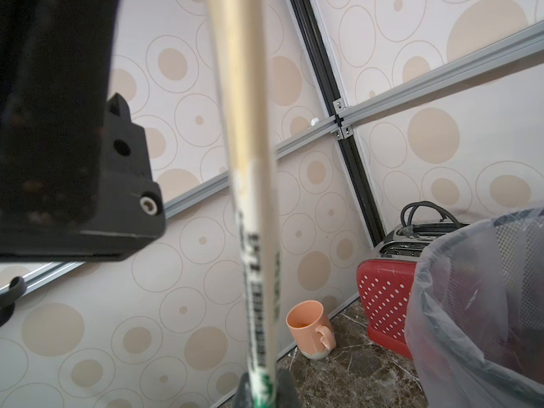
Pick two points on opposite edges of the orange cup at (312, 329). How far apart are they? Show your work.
Real size ≈ 8.4 cm
Endpoints: (294, 339), (329, 321)
Size in the image = √((329 − 294)² + (339 − 321)²) = 39 px
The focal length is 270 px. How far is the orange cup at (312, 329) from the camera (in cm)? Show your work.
Depth = focal length × real size / size in the image = 270 × 8.4 / 39 = 58.2 cm
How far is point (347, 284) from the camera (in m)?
0.80
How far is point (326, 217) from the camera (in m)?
0.74
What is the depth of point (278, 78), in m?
0.65
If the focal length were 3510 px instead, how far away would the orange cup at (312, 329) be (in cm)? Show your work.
Depth = focal length × real size / size in the image = 3510 × 8.4 / 39 = 756.0 cm
